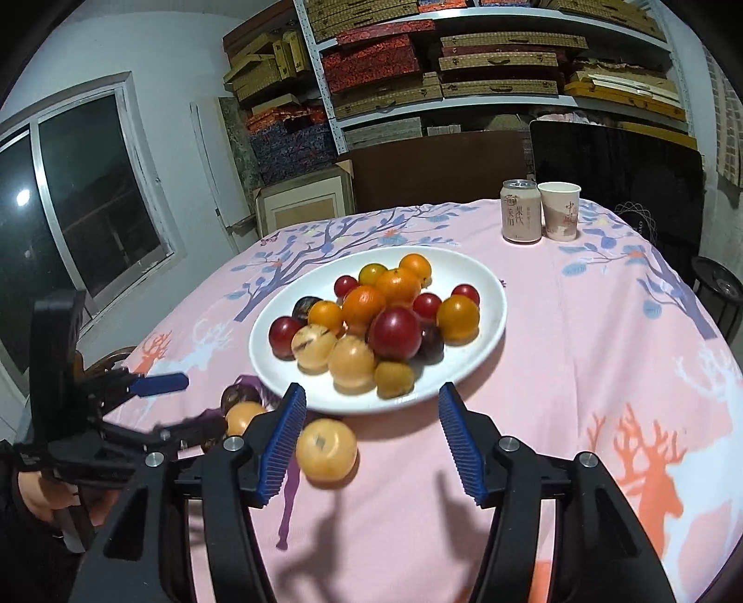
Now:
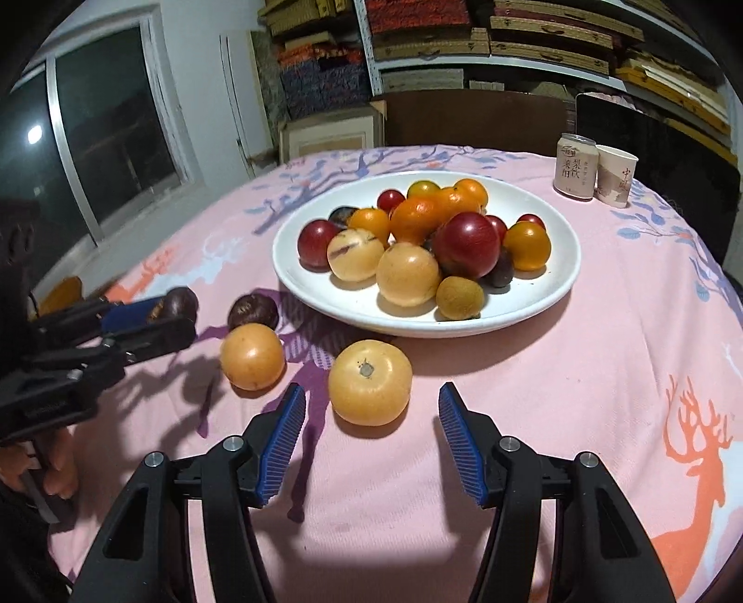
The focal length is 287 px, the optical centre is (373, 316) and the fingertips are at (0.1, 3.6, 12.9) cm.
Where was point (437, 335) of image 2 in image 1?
[375, 411]
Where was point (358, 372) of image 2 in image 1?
[314, 445]
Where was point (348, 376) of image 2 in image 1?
[308, 448]
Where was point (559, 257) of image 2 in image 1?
[490, 320]
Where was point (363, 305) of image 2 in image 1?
[321, 390]
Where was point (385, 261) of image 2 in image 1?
[333, 354]
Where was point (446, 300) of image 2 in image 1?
[380, 382]
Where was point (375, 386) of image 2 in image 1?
[327, 455]
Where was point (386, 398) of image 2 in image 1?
[336, 462]
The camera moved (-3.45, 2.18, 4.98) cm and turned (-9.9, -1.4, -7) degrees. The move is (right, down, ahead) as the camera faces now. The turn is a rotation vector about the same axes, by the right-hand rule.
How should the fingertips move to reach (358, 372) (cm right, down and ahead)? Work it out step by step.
In image 1: (314, 445)
Lens distortion: too large to triangulate
Depth ≈ 13.1 cm
Right of the camera = (x - centre x) × depth / focal length = (358 - 373) × 13.1 / 287 = -0.7 cm
Down from the camera = (y - centre y) × depth / focal length = (372 - 316) × 13.1 / 287 = 2.6 cm
Offset = (right, down, depth) - fingertips = (-0.7, 2.6, 13.1) - (0.1, 3.6, 12.9) = (-0.8, -1.0, 0.2) cm
Between the fingers? yes
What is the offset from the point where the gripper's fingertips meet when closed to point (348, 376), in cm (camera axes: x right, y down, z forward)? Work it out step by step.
In image 1: (308, 448)
Lens distortion: too large to triangulate
Depth ≈ 13.2 cm
Right of the camera = (x - centre x) × depth / focal length = (348 - 373) × 13.2 / 287 = -1.1 cm
Down from the camera = (y - centre y) × depth / focal length = (376 - 316) × 13.2 / 287 = 2.8 cm
Offset = (right, down, depth) - fingertips = (-1.1, 2.8, 13.2) - (0.1, 3.6, 12.9) = (-1.2, -0.8, 0.3) cm
Between the fingers? yes
